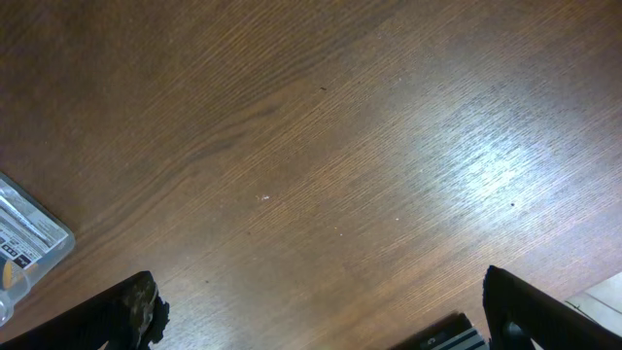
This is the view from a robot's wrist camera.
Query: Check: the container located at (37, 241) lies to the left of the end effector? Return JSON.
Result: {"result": true}
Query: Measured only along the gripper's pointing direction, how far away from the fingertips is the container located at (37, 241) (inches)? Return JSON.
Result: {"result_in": 6.1}
